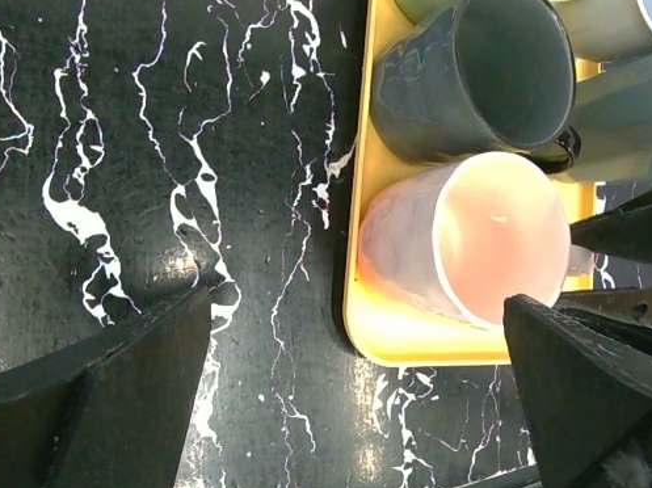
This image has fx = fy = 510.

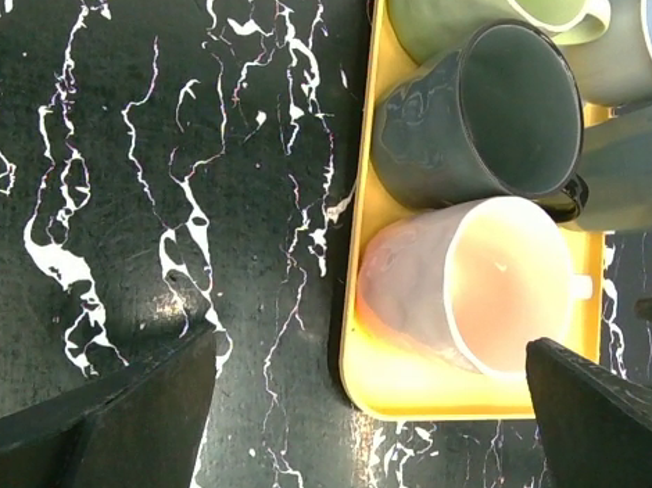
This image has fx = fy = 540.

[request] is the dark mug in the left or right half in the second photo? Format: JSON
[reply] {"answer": "right"}
